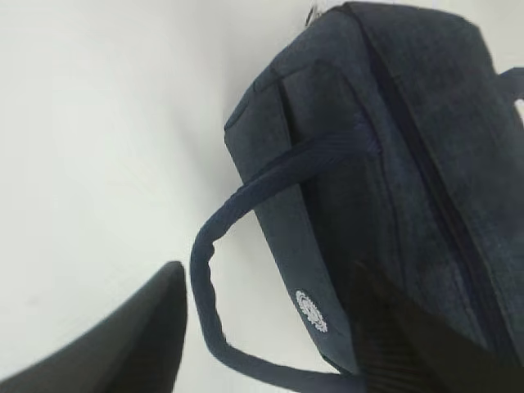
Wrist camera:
- Sideways, where's the bag near <399, 317> compared to the fingertips?
- 2.7 centimetres to the right
